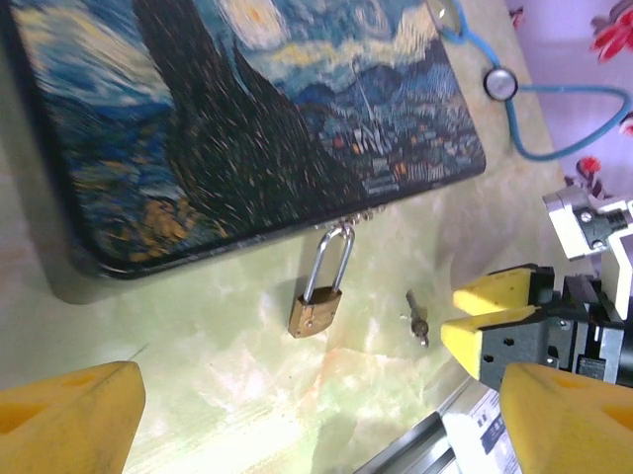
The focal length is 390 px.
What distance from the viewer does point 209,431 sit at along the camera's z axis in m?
0.19

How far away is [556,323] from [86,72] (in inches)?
9.98

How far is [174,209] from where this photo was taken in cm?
11.7

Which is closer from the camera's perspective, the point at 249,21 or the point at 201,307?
the point at 249,21

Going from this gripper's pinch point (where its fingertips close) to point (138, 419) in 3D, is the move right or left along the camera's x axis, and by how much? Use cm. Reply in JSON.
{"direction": "left", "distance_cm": 4.4}

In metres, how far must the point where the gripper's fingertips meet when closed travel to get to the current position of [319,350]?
0.15

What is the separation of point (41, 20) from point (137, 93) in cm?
2.9

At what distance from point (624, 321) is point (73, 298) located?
30.1 centimetres

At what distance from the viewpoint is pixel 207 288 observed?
0.21 metres

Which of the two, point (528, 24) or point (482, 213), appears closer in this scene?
point (482, 213)

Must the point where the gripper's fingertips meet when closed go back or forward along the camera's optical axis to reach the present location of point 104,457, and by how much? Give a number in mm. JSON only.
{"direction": "back", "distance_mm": 17}

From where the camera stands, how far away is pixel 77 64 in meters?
0.11

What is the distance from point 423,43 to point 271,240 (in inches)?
6.99

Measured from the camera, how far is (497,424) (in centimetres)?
29.4

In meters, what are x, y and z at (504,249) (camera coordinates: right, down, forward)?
(0.206, 0.014, 0.424)

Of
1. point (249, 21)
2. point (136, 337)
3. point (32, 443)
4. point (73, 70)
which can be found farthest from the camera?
point (136, 337)

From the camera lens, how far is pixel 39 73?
0.10m

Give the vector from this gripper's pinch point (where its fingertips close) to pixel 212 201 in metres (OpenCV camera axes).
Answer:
(-0.035, -0.041, 0.031)

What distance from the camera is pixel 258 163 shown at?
0.464 ft

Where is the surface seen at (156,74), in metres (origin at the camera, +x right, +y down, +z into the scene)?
(-0.052, -0.052, 0.125)

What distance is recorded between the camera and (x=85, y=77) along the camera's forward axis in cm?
11.0

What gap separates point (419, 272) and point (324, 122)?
0.19 metres

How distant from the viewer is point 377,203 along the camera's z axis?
0.581ft

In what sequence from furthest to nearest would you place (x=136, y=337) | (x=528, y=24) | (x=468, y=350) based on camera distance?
(x=528, y=24) > (x=468, y=350) > (x=136, y=337)

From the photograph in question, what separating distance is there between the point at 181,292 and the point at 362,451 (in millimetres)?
152

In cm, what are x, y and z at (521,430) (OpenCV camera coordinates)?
(4.6, 4.3, 8.6)
